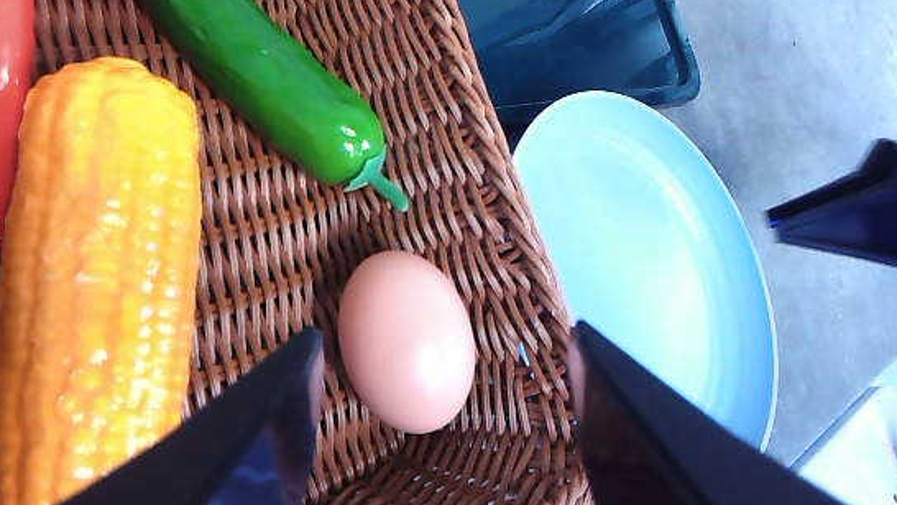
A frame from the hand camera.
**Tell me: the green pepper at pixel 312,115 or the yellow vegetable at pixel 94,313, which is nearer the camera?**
yellow vegetable

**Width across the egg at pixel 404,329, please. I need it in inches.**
1.7

